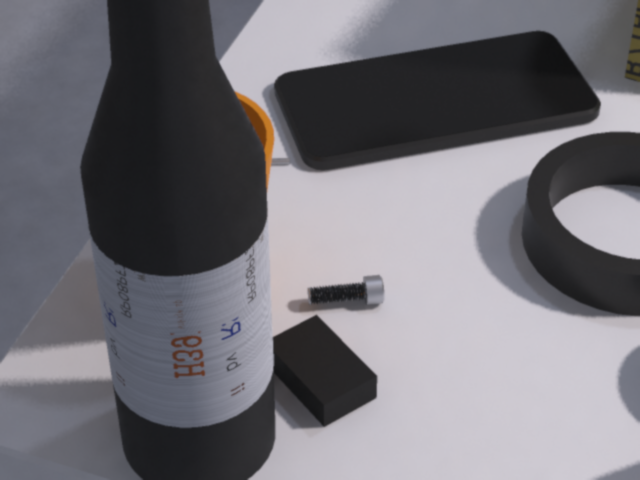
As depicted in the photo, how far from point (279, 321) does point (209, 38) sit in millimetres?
200

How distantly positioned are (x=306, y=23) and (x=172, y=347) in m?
0.325

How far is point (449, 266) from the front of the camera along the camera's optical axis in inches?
24.49

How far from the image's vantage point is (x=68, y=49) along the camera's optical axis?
7.174 feet

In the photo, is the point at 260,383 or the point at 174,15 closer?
the point at 174,15

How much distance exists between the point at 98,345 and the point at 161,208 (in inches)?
6.57

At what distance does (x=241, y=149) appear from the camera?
1.454ft

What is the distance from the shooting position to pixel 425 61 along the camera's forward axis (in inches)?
28.36

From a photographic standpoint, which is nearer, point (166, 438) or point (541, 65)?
point (166, 438)

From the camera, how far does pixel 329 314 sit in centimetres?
60.1

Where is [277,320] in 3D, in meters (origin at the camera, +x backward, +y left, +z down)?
(-0.598, 0.018, 0.034)

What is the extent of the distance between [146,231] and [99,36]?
5.978 feet

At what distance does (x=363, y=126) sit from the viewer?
2.236 ft

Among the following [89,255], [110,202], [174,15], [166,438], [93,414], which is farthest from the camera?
[89,255]

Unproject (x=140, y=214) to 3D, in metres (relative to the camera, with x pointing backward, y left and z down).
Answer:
(-0.438, 0.055, -0.008)

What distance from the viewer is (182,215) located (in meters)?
0.437

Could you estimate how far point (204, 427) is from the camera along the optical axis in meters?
0.506
